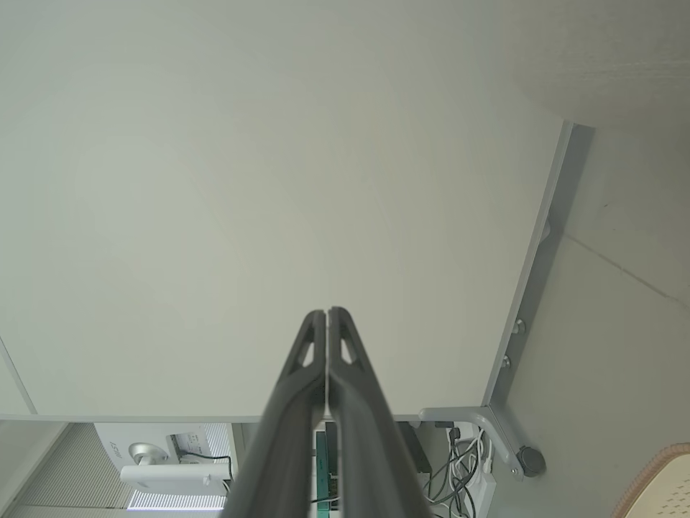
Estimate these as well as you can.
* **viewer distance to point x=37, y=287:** 62.5 cm
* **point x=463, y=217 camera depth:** 67.5 cm
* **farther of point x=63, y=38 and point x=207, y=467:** point x=207, y=467
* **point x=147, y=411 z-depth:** 78.0 cm
